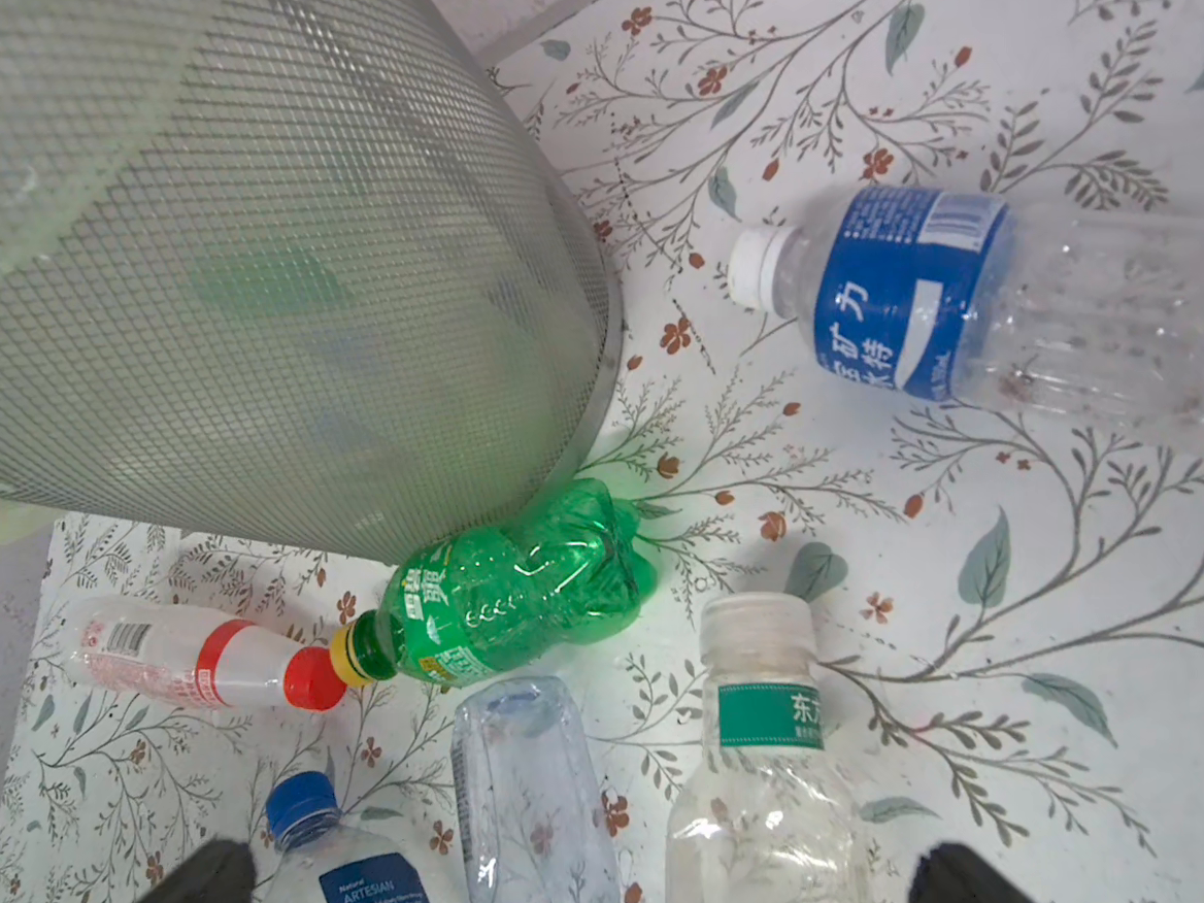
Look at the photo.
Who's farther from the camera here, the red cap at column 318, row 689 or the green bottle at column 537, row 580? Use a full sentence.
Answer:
From the camera's viewpoint, the farther of the red cap at column 318, row 689 and the green bottle at column 537, row 580 is the red cap.
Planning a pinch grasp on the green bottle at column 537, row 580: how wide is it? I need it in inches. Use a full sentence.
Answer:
The estimated width of the green bottle at column 537, row 580 is 2.3 inches.
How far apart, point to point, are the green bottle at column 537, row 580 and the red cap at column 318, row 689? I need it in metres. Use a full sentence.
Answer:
The segment joining the green bottle at column 537, row 580 and the red cap at column 318, row 689 has a length of 0.171 metres.
